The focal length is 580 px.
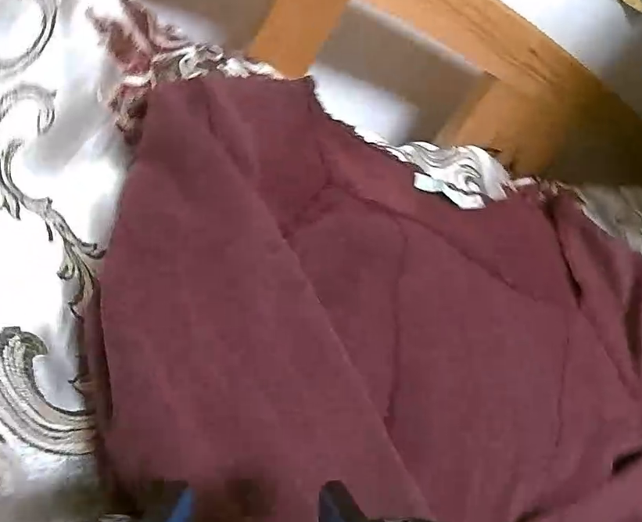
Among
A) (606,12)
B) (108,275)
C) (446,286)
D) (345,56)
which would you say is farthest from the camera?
(606,12)

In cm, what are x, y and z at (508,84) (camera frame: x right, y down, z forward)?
(15.9, -15.1, 46.0)

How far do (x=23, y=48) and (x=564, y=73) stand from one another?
1.383ft

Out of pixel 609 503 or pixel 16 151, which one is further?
pixel 609 503

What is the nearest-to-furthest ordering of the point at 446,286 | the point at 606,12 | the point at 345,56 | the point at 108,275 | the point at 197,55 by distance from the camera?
the point at 108,275, the point at 446,286, the point at 197,55, the point at 345,56, the point at 606,12

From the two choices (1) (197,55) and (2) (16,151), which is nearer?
(2) (16,151)

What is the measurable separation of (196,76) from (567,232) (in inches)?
11.70

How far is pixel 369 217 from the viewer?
316 mm

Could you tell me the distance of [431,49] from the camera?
1.445ft

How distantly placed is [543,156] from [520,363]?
27.6cm

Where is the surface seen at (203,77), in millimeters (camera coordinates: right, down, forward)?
(-65, -108, 324)

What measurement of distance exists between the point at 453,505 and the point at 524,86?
14.19 inches

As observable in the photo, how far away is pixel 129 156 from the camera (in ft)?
0.986

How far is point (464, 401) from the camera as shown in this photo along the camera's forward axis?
0.282 m

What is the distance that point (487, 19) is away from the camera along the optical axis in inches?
16.33

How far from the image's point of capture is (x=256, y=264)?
0.816 ft

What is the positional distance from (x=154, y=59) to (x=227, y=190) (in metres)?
0.127

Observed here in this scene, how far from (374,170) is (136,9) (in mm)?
183

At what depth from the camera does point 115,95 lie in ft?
0.985

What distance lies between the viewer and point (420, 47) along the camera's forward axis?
43.7cm

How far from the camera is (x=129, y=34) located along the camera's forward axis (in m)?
0.310

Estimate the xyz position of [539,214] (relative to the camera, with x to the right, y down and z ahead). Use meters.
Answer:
(0.174, -0.041, 0.442)
